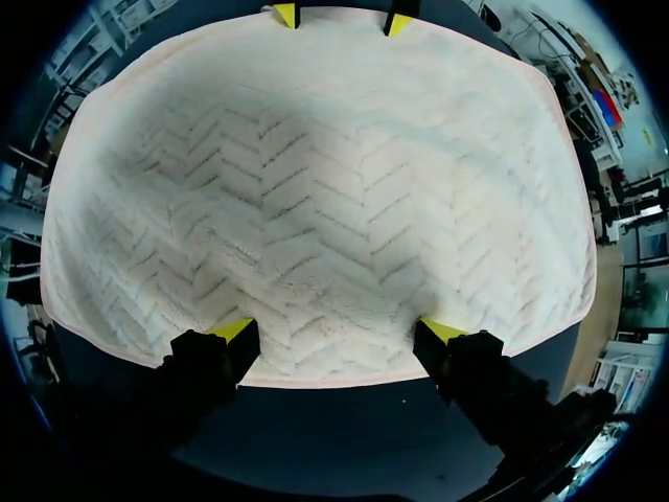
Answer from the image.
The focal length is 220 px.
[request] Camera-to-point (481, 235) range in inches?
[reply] Approx. 4.4 inches.
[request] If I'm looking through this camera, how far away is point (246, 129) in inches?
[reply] Approx. 4.3 inches.
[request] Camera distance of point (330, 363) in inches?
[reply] Approx. 4.0 inches.
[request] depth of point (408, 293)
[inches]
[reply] Approx. 4.2 inches.
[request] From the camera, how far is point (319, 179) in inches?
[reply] Approx. 4.3 inches.
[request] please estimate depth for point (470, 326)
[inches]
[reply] Approx. 4.2 inches.
